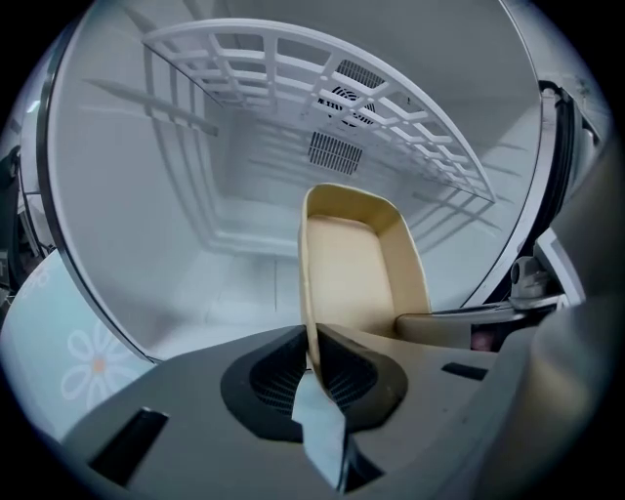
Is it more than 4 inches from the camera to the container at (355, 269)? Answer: yes
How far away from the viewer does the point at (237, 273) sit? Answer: 8.3 inches
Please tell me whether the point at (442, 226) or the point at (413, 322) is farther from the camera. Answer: the point at (442, 226)
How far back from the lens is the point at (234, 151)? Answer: 6.9 inches
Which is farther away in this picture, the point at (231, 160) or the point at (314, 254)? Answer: the point at (231, 160)
